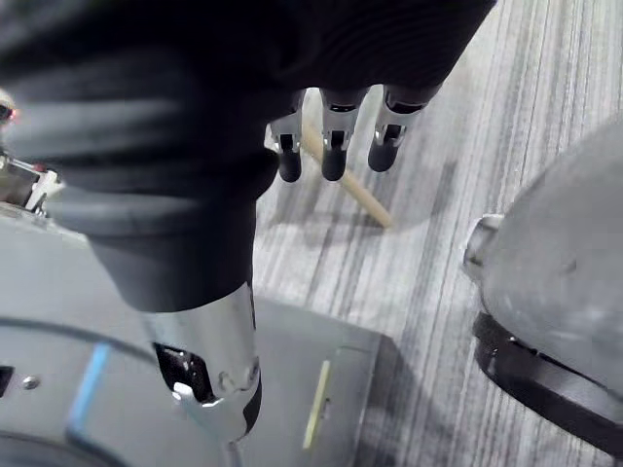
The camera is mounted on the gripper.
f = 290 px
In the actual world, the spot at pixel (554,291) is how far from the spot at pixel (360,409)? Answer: roughly 0.394 m
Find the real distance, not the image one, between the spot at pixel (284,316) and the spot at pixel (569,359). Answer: roughly 0.252 m
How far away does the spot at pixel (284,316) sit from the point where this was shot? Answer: roughly 0.305 m
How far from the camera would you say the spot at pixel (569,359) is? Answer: roughly 0.074 m
